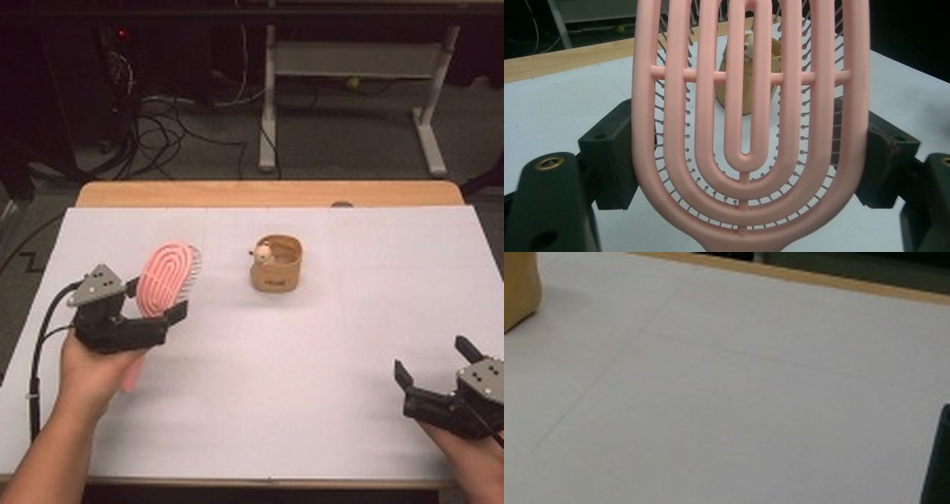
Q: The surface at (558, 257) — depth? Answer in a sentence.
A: The surface at (558, 257) sits about 0.425 m away.
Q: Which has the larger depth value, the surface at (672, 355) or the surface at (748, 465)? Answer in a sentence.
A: The surface at (672, 355) is farther.
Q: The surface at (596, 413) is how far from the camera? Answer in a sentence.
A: Its depth is about 0.234 m.
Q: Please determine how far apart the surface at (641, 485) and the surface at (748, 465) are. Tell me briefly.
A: Roughly 0.050 m in a straight line.
